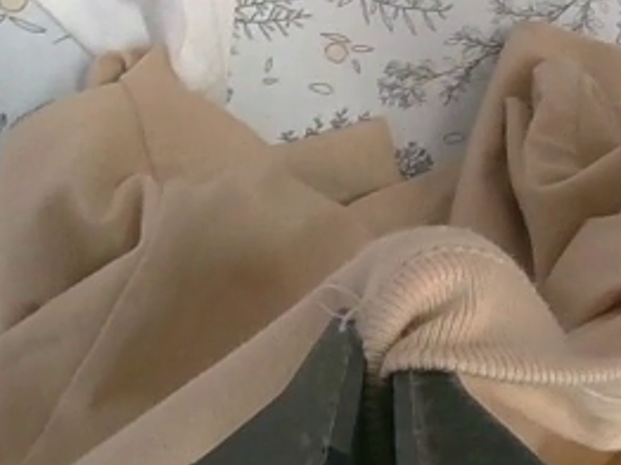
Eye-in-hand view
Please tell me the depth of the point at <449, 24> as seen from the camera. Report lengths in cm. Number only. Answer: 33.3
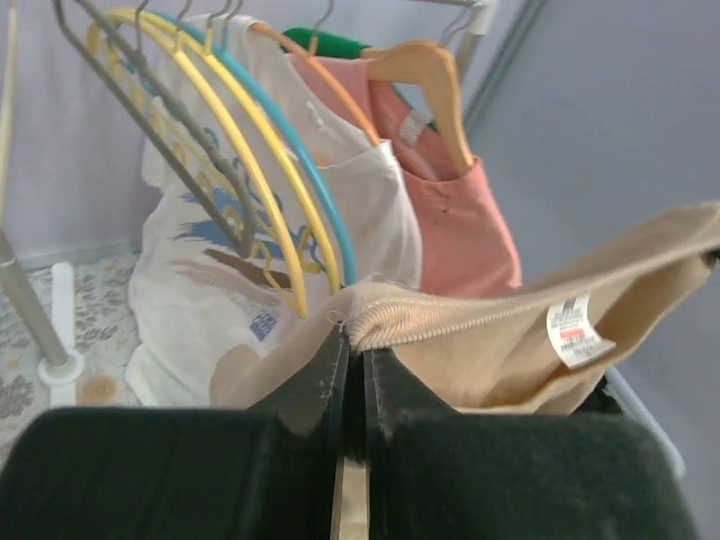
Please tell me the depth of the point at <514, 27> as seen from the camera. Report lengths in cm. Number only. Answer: 80.5
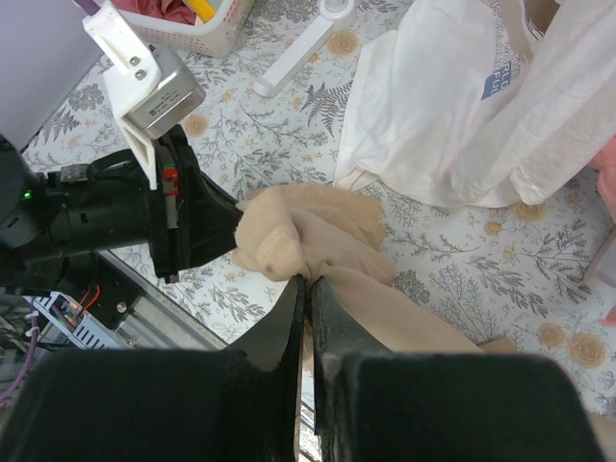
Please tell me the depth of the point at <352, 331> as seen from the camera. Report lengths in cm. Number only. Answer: 9.1
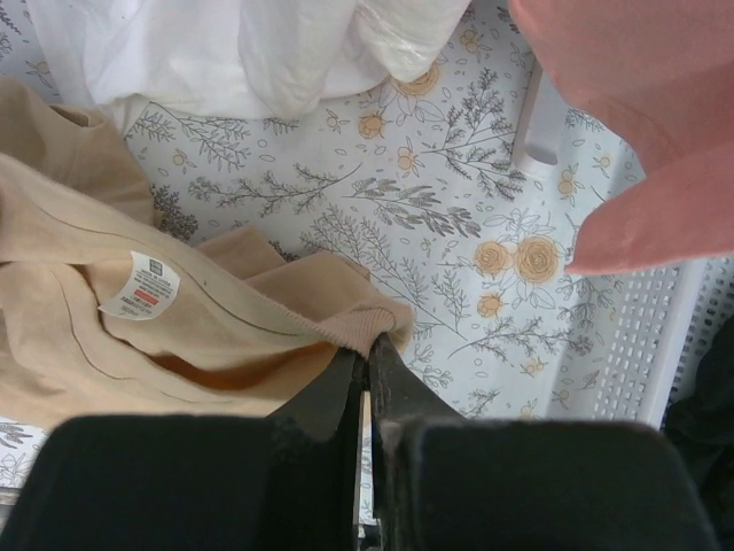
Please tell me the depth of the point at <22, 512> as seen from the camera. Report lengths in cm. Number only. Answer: 3.1
